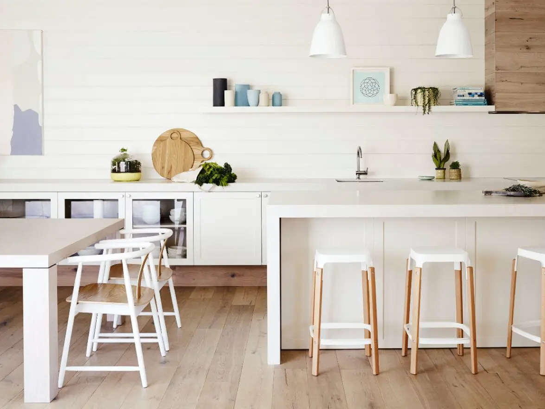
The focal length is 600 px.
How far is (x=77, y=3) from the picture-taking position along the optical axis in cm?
536

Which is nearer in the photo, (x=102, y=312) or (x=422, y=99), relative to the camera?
(x=102, y=312)

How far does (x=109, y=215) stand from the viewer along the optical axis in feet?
16.6

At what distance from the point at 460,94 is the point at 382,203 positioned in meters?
2.38

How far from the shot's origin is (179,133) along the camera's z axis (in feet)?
17.9

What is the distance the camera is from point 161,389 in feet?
9.59

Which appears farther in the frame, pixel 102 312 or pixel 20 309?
pixel 20 309

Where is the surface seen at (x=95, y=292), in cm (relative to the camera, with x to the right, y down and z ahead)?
(-91, 45, 311)

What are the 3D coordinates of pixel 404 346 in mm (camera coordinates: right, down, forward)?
(751, 808, 3437)

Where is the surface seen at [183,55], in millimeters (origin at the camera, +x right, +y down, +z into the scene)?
(-793, -1334, 5395)

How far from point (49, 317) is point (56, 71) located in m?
3.31

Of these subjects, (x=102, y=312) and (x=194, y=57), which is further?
(x=194, y=57)

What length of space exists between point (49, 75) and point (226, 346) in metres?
3.21

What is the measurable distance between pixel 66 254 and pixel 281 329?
1.34 meters

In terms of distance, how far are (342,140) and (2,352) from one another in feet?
10.8

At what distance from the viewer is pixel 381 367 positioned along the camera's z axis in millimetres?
3240

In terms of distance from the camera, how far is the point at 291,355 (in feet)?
11.4

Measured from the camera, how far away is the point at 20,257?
8.85 ft

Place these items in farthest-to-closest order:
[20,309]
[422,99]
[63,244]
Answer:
[422,99]
[20,309]
[63,244]

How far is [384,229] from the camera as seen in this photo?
11.5 ft

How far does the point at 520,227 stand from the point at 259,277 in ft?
7.86

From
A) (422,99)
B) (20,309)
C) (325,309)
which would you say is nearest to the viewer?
(325,309)

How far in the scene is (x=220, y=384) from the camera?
2998 mm
